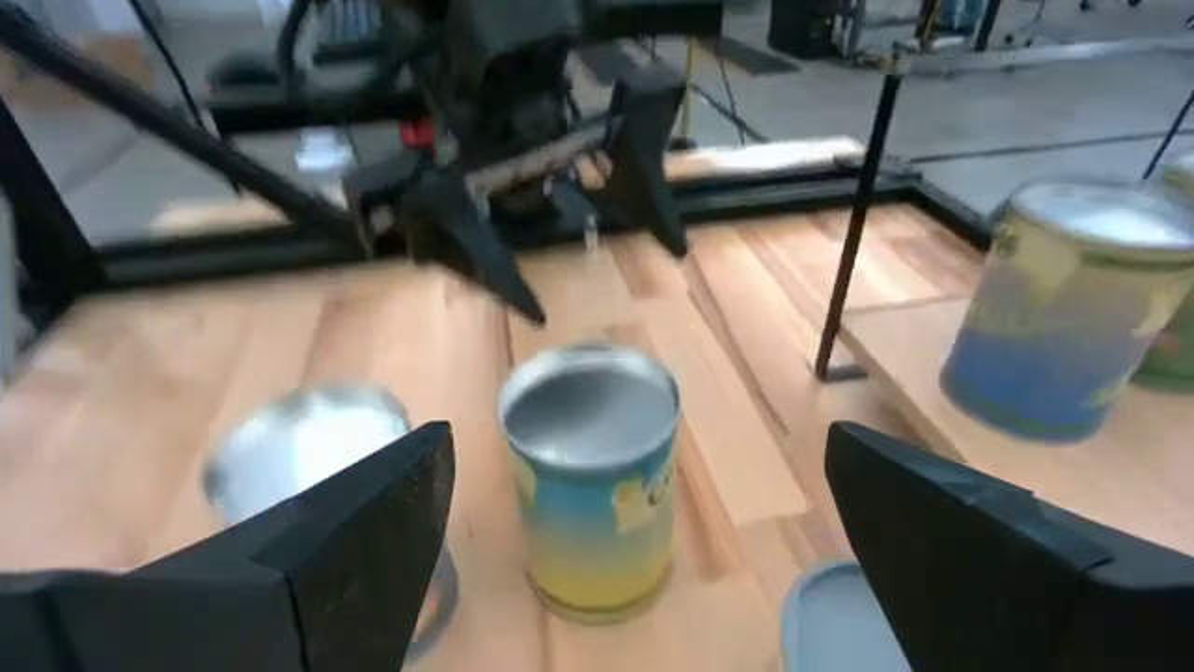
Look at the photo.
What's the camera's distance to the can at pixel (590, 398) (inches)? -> 8.8 in.
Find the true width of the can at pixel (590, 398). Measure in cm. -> 5.7 cm.
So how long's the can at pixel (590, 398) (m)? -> 0.114 m.
